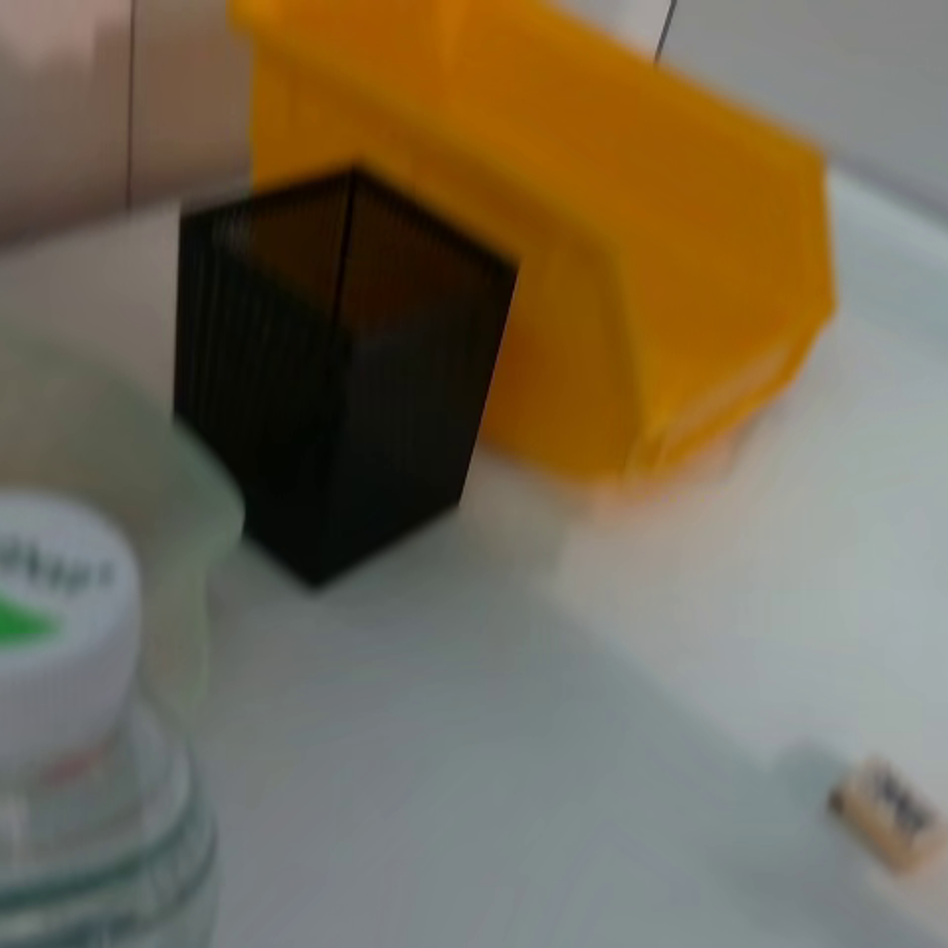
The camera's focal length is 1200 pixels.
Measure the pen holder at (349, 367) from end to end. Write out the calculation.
Physical size ≈ 12.1 cm
Endpoints: (273, 558), (366, 177)
Size in the image = √((366 − 273)² + (558 − 177)²) = 392 px
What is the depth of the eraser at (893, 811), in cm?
35.7
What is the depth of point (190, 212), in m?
0.334
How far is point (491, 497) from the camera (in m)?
0.425
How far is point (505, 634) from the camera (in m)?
0.381
